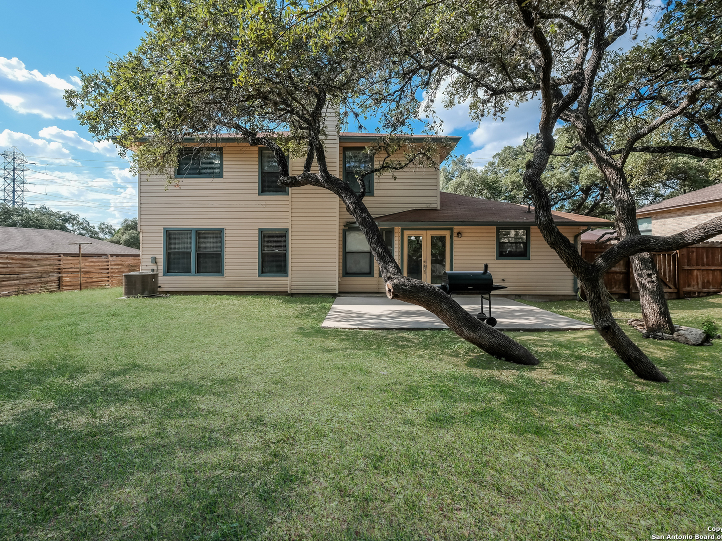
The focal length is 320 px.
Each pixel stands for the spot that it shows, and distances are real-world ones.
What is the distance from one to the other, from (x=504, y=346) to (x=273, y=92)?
5886 mm

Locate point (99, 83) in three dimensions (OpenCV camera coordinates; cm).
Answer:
(-533, -379, 632)

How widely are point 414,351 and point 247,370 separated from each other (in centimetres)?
242

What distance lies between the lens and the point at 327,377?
12.0 feet

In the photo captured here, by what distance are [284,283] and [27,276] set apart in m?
9.27

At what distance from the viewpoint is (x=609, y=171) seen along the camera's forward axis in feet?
21.0

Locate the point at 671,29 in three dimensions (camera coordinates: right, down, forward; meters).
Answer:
(5.27, -4.10, 5.51)

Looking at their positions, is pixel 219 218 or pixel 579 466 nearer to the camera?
pixel 579 466

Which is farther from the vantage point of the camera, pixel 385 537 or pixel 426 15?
pixel 426 15

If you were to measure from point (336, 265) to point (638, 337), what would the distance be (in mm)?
7783

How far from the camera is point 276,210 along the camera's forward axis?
35.9 ft

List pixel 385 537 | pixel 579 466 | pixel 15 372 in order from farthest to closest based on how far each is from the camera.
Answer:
pixel 15 372
pixel 579 466
pixel 385 537

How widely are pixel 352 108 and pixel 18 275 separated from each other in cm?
1286

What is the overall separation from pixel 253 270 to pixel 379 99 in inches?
268

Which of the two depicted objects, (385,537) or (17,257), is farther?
(17,257)

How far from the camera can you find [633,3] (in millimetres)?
5379

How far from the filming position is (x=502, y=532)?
1577 millimetres

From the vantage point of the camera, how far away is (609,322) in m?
3.73

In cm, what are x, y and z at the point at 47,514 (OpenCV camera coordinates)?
(-166, 129, 164)

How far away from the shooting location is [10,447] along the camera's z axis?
7.23ft

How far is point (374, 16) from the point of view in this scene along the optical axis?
172 inches

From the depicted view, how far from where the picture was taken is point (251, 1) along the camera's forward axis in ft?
13.1

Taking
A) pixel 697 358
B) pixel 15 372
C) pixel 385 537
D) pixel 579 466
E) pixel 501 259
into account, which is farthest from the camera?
pixel 501 259
